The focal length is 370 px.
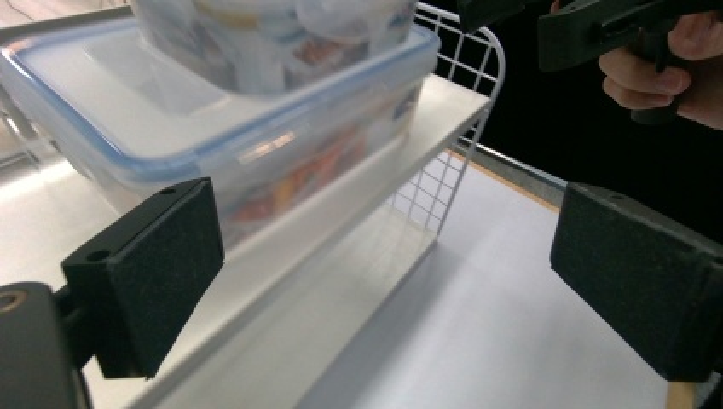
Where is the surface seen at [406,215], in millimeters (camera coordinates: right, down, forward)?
(57, 14, 471)

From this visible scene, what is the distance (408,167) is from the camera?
239 millimetres

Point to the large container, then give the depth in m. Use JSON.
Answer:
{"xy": [128, 109], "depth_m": 0.147}

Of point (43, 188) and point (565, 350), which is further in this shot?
point (565, 350)

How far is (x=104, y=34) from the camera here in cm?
18.6

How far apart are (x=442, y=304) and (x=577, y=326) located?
0.152 meters

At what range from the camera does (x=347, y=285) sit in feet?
1.279

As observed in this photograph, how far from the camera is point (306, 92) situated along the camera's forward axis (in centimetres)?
16.8

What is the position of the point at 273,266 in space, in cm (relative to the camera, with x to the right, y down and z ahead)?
(-4.2, 2.9, 17.5)

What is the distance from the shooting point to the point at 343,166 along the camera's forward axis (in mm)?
213

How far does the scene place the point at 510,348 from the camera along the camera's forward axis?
0.378m

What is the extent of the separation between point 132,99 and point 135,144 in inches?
1.17

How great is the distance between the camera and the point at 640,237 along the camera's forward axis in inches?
2.78

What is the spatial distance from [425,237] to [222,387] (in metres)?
0.265

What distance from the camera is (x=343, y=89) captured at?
0.175 m

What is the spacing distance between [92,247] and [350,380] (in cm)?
31.7

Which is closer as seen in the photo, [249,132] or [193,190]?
[193,190]

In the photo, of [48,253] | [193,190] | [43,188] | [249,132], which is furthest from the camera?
[43,188]
